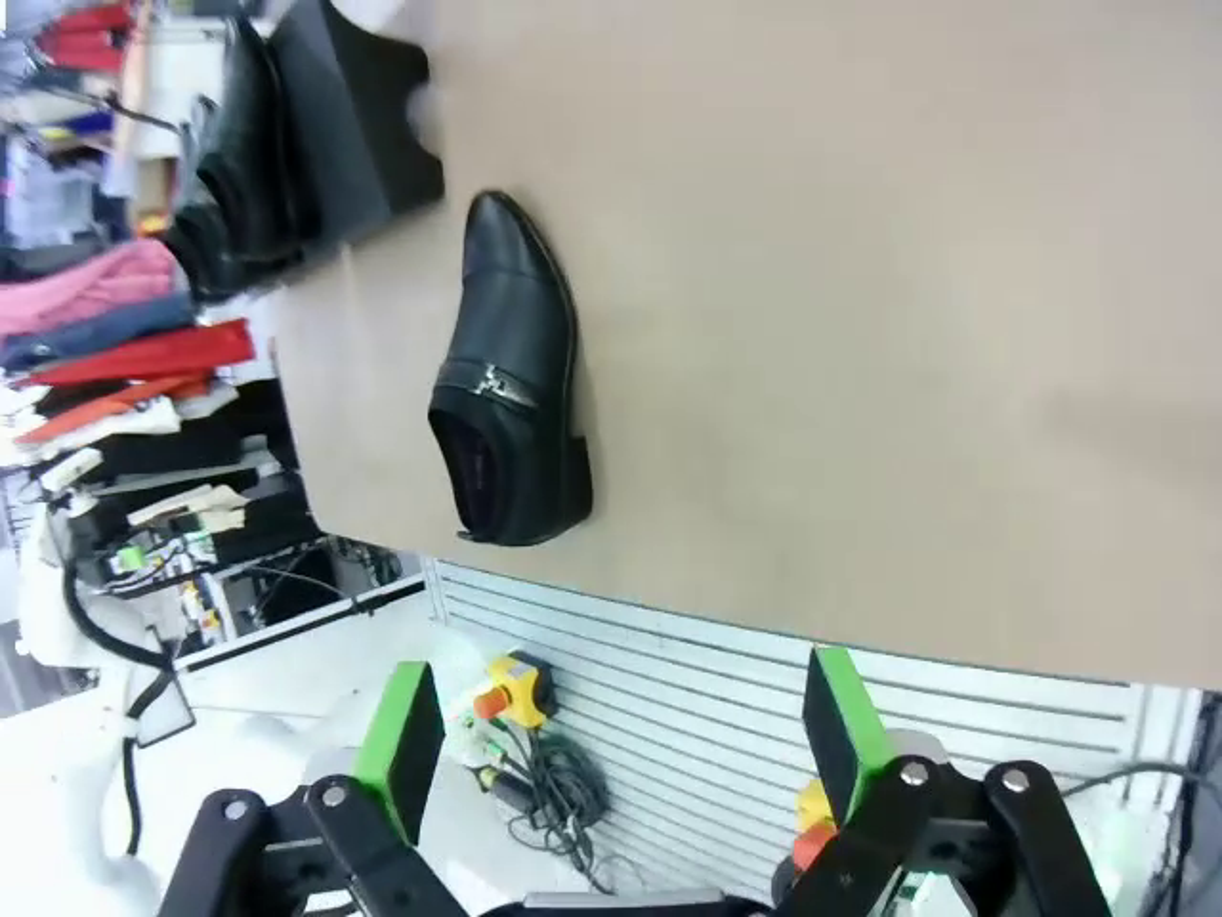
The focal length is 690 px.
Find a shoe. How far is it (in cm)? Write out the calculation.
Position in the image: (503, 392)
Edges: (487, 191), (518, 545)
Size in the image = √((518 − 487)² + (545 − 191)²) = 355 px
Actual size ≈ 27.0 cm
Distance = focal length × actual size / size in the image = 690 × 27.0 / 355 = 52.5 cm
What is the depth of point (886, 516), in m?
0.374
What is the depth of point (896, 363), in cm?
34.7
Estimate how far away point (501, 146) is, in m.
0.522
